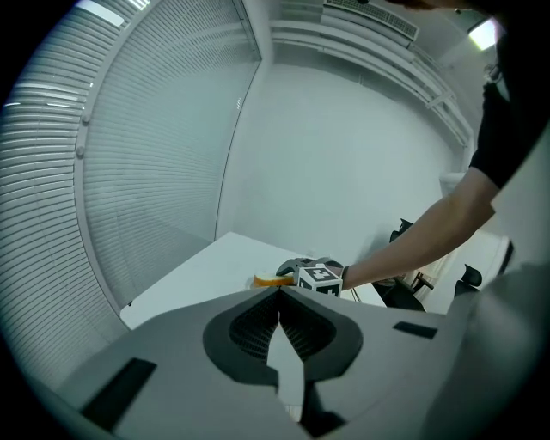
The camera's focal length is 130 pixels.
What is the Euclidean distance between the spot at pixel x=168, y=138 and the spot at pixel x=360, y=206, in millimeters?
That's roughly 1673 mm.
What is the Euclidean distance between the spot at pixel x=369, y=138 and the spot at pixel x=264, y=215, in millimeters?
That's roughly 1411 mm.
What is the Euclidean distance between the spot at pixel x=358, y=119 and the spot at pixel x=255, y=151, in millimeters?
That's roughly 1161 mm.
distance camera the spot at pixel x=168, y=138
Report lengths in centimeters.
The spot at pixel x=168, y=138 sits about 47.9 cm away.
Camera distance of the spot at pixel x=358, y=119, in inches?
About 40.5 in from the camera.
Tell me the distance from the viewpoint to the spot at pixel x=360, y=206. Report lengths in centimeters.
125.3 cm or so.
